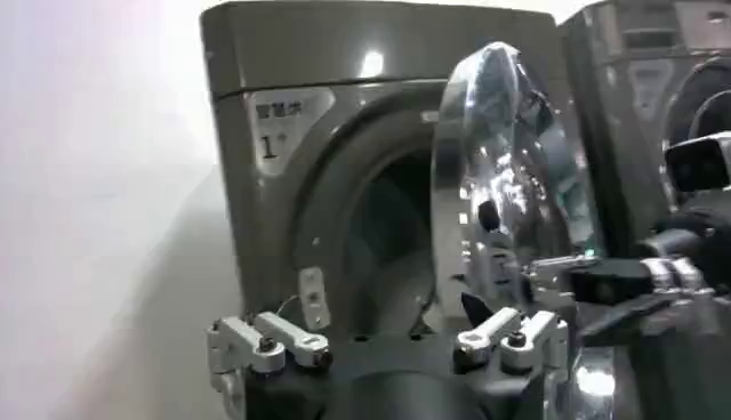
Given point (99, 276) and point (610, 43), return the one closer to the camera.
point (610, 43)
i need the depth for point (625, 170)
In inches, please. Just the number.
29.2
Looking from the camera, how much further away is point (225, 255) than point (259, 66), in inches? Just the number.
27.2
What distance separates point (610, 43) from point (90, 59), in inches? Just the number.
54.0
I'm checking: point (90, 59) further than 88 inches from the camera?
No.
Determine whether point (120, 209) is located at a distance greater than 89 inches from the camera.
No.
